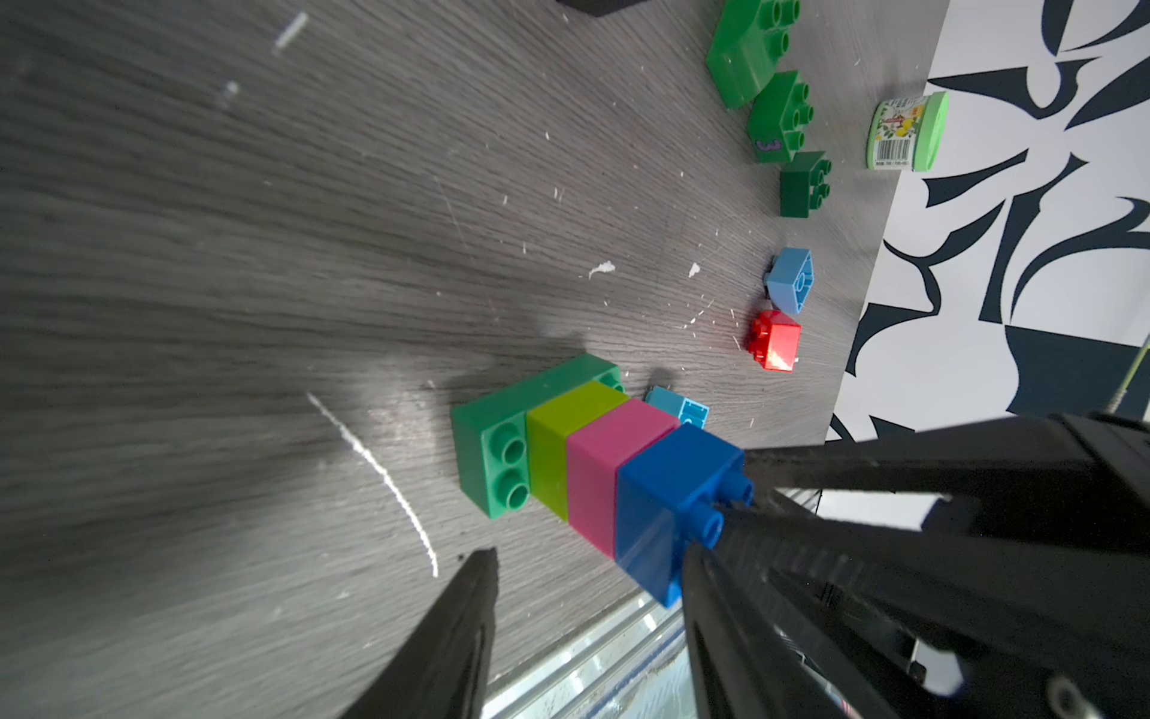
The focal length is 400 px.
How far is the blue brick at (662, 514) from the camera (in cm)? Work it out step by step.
Actual size ≈ 4.1 cm
Endpoints: (623, 568), (718, 439)
Size in the image = √((718 - 623)² + (568 - 439)²) = 160 px
Distance = focal length · actual size / size in the image = 400 · 4.1 / 160 = 10.2 cm
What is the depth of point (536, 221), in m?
0.137
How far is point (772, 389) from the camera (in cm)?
37.2
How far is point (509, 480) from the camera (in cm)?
12.6
